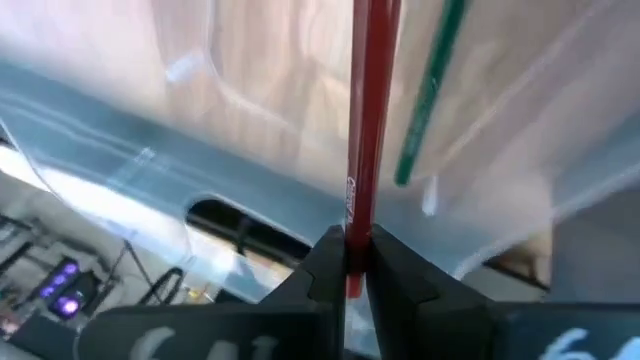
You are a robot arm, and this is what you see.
(1) What's the depth of the point at (493, 213) in this frame?
A. 11.1 centimetres B. 24.6 centimetres C. 16.5 centimetres
Solution: C. 16.5 centimetres
(2) does the red pencil at (369, 119) sit further than 3.1 centimetres away from the lens
A. Yes B. No
Solution: A. Yes
(3) Q: distance between the red pencil at (369, 119) and the green pencil at (430, 90)?
A. 7.5 centimetres B. 5.0 centimetres C. 11.1 centimetres
Solution: A. 7.5 centimetres
